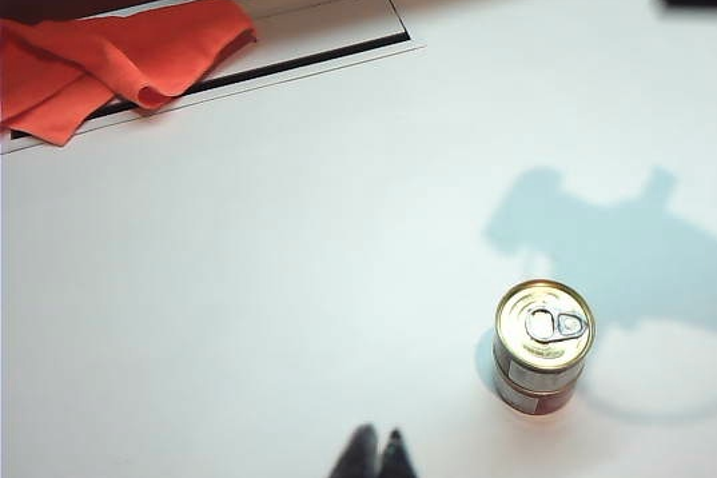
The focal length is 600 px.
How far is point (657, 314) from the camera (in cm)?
41.3
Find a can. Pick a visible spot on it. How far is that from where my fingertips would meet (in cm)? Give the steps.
Where the fingertips would meet: at (379, 453), depth ≈ 9.5 cm
Can: at (544, 321), depth ≈ 33.6 cm
Forward = object depth − fingertip depth = 33.6 − 9.5 = 24.1 cm
Right of the fingertips ≈ 6.8 cm
Down from the fingertips ≈ 2.4 cm
Total distance = √(forward² + right² + down²) = √(24.1² + 6.8² + 2.4²) = 25.2 cm
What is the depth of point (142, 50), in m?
0.583
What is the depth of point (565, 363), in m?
0.321
